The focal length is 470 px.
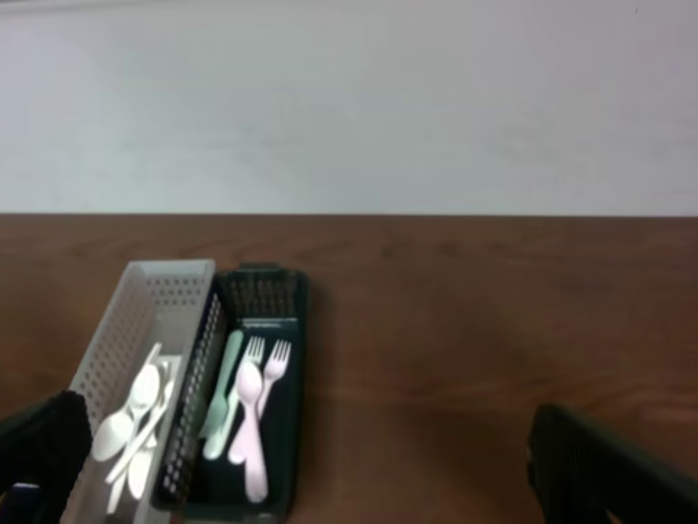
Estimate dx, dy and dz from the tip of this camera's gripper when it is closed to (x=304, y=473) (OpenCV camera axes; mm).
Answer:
(-39, 193, 409)

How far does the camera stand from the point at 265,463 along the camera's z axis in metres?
0.50

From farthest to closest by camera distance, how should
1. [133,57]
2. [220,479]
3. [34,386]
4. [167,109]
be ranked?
[167,109] → [133,57] → [34,386] → [220,479]

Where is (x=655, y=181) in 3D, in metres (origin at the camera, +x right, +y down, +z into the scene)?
(0.444, -0.118, 0.726)

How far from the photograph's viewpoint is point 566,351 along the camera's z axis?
60.6cm

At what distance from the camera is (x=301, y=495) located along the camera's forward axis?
48.7 cm

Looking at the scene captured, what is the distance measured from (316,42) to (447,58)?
17.0cm

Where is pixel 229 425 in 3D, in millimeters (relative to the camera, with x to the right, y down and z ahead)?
(-139, 188, 533)

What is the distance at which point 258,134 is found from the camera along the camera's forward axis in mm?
709

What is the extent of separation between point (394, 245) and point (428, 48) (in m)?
0.29

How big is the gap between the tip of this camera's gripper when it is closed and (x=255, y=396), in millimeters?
484

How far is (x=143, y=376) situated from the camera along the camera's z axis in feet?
1.87

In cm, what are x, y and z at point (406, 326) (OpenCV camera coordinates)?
(7.5, 8.6, 64.0)

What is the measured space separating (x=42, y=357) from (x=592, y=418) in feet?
2.28

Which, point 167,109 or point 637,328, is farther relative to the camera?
point 167,109

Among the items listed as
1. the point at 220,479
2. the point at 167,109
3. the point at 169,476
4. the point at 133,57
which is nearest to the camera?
the point at 169,476

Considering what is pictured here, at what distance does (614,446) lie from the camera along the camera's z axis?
7.6 cm

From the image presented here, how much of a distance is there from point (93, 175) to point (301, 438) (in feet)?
1.91

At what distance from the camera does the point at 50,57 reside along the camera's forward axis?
0.64 metres

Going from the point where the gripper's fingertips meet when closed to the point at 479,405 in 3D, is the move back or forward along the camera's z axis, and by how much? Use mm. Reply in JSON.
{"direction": "forward", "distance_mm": 462}

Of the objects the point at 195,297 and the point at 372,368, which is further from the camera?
the point at 195,297

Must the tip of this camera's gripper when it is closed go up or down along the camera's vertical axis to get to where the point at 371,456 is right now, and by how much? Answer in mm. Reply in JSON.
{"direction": "down", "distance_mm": 176}

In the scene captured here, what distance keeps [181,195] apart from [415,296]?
436 millimetres

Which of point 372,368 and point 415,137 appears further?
point 415,137

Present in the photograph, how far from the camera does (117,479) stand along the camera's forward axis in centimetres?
49.4

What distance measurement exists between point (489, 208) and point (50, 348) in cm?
69.3

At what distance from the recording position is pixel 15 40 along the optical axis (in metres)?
0.63
